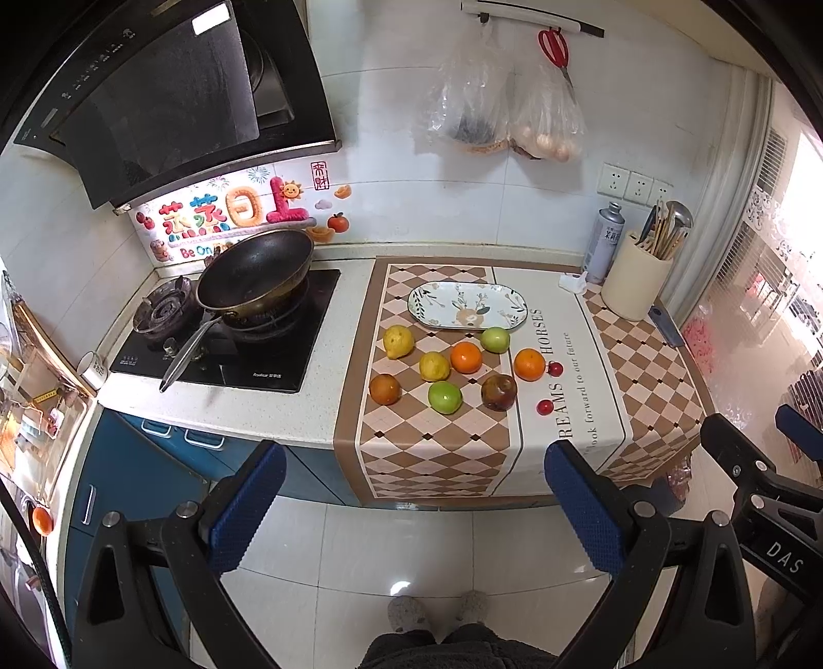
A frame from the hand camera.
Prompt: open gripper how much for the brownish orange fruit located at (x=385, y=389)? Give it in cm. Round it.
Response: 6 centimeters

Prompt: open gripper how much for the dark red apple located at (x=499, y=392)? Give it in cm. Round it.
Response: 6 centimeters

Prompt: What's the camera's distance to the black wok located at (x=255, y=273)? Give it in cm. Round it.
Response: 73 centimeters

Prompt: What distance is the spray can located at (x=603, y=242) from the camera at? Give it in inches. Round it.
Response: 28 inches

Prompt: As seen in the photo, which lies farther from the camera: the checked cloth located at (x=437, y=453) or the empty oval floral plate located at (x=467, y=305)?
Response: the empty oval floral plate

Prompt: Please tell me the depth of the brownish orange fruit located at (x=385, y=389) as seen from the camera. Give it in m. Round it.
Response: 0.54 meters

